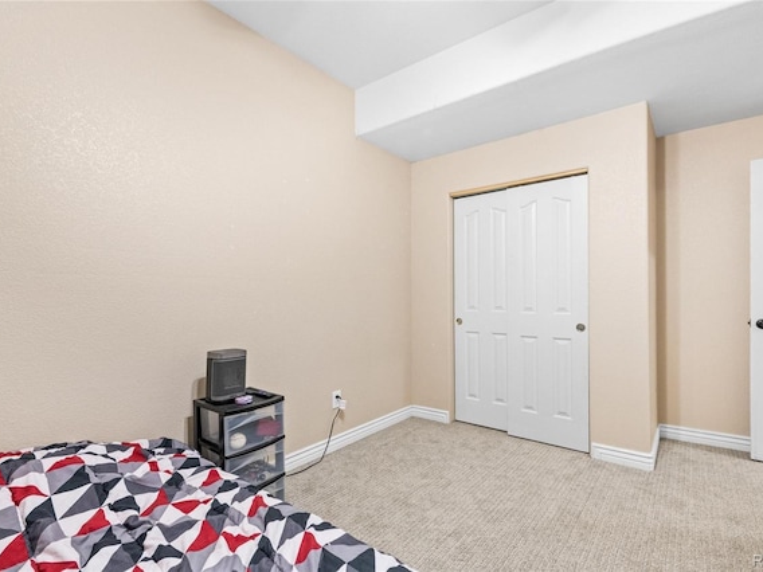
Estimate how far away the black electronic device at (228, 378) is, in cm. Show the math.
Opposite edges: (226, 348), (226, 401)
Physical span ~ 26.7 cm
Apparent span = 401 - 348 = 53 px
Focal length ~ 390 px
Depth = focal length * physical span / apparent span = 390 * 26.7 / 53 = 196.5 cm
